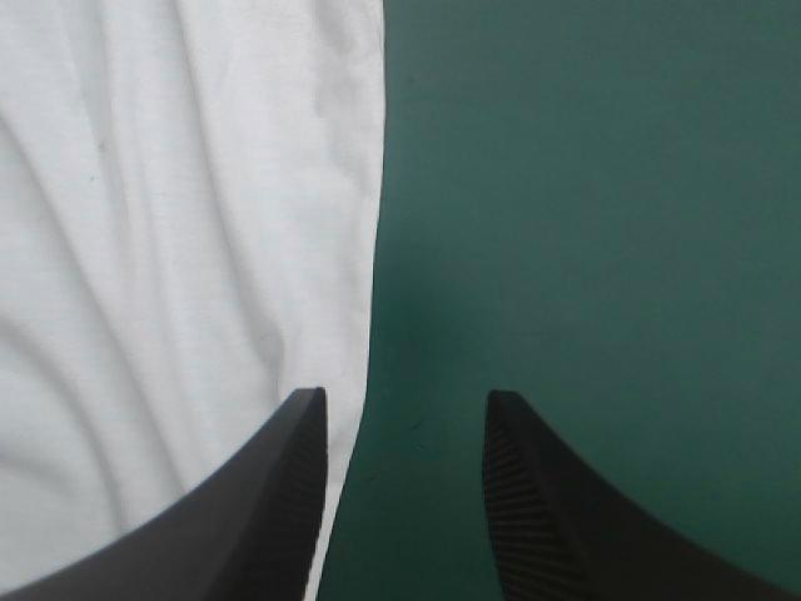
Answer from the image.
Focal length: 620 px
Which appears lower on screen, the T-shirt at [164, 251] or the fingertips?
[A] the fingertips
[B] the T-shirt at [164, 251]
A
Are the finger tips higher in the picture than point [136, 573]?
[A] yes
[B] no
A
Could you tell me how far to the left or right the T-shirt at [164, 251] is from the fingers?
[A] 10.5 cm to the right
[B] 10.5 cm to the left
B
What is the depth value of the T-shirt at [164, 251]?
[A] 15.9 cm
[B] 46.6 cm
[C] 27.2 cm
C
